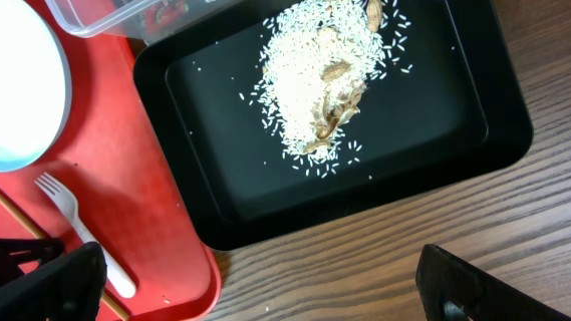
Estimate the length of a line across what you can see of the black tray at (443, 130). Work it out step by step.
Physical size ≈ 27.0 cm
Opposite edges: (161, 145), (500, 36)
Size in the image = √((500 − 161)² + (145 − 36)²) = 356 px
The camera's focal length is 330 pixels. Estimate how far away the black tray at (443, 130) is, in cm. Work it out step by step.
Distance from the camera = focal length × physical size / size in the image = 330 × 27.0 / 356 = 25.0 cm
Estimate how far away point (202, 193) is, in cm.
30.5
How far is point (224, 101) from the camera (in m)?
0.300
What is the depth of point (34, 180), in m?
0.351
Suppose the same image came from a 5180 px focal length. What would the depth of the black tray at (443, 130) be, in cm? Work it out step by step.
Distance from the camera = focal length × physical size / size in the image = 5180 × 27.0 / 356 = 392.9 cm
